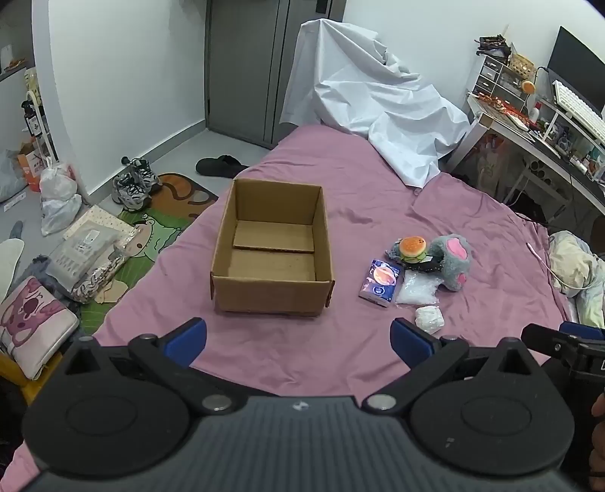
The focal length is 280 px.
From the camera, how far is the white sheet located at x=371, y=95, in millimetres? 829 mm
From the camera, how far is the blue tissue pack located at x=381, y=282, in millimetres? 428 mm
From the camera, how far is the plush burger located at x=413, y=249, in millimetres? 437 mm
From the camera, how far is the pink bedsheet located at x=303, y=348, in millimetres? 369 mm
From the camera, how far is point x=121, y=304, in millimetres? 367 mm
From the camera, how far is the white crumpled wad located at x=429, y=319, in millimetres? 379 mm
